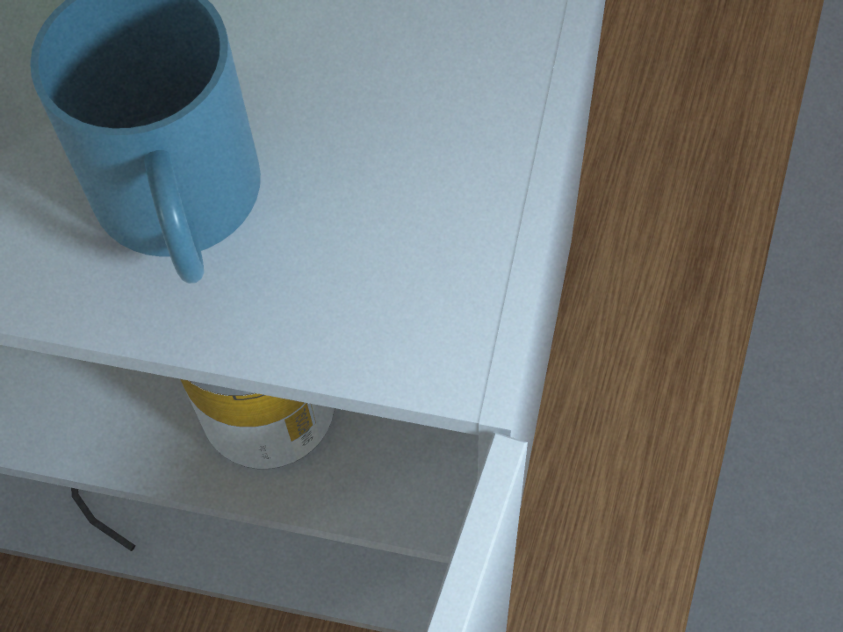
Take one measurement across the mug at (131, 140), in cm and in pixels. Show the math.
Physical size ≈ 7.1 cm
Opposite edges: (67, 157), (246, 112)
Size in the image = √((246 − 67)² + (157 − 112)²) = 185 px
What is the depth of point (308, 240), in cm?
58.2
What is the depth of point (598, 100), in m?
1.094
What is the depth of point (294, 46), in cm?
62.7
